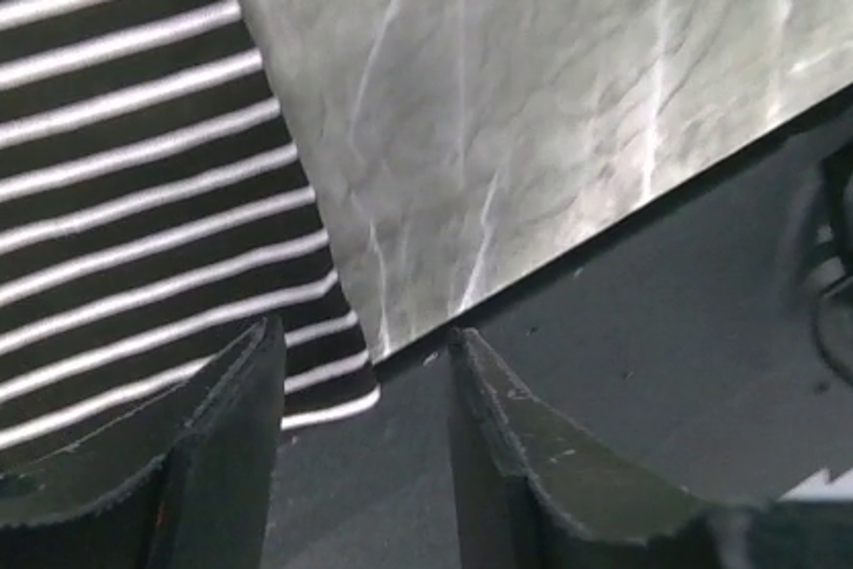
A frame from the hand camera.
gripper tip distance to the cloth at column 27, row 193 (cm) = 6.9
